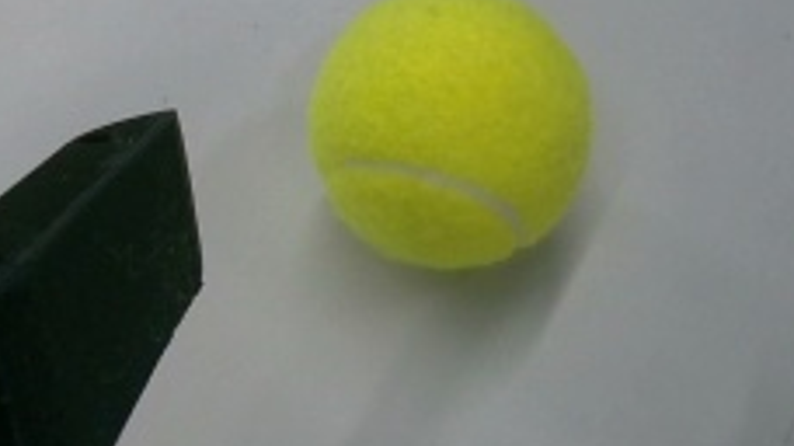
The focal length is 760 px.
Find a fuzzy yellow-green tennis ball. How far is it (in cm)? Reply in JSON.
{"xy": [450, 109], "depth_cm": 15.1}
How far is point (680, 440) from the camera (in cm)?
18.2
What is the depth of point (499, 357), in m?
0.188
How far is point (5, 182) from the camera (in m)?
0.196
